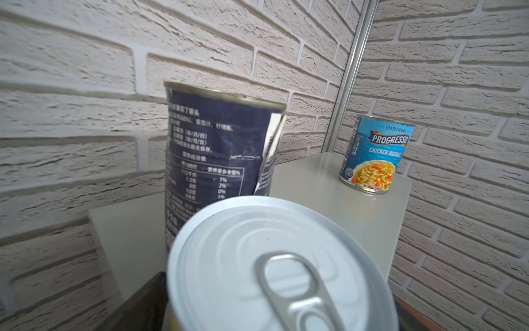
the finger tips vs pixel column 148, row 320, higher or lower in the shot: higher
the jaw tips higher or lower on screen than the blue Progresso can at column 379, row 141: lower
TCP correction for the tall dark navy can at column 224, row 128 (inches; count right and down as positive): [-0.7, -2.5]
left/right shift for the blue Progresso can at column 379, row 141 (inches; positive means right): 7.5
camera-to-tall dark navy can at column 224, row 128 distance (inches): 3.7
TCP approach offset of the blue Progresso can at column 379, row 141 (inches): 8.5
